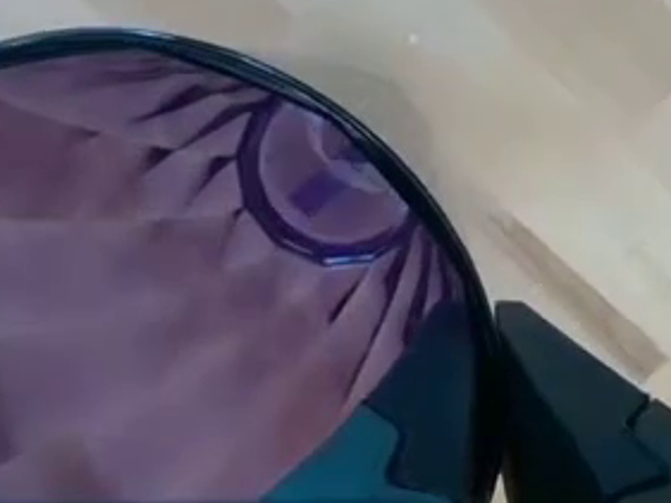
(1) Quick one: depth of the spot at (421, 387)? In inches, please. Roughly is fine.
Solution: 3 inches.
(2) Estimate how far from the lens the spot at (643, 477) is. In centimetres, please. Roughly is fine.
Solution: 6 centimetres.
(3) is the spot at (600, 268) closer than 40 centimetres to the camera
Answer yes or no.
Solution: Yes.
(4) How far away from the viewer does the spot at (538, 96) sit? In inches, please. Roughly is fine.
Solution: 10 inches.
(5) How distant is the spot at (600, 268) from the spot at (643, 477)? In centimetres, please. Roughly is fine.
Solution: 22 centimetres.
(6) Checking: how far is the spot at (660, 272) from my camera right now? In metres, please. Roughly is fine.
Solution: 0.27 metres.
